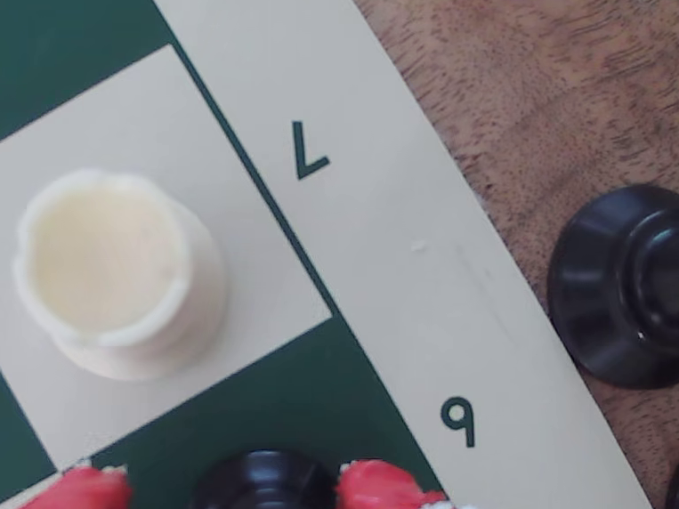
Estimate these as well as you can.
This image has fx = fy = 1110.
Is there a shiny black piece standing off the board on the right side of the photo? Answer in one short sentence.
Yes, a shiny black piece is off the board on the right.
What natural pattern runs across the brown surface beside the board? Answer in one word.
Grain
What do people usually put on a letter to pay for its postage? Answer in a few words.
A postage stamp
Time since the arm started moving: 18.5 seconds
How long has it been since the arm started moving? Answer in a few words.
18.5 seconds
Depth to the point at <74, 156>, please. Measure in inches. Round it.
It's roughly 5 in from the lens.
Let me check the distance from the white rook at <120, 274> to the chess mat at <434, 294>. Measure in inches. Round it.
Around 2 in, point to point.
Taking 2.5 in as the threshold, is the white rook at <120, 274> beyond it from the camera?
Yep.
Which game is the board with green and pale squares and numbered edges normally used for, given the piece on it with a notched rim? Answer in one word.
Chess
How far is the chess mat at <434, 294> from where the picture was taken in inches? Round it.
About 5 in.
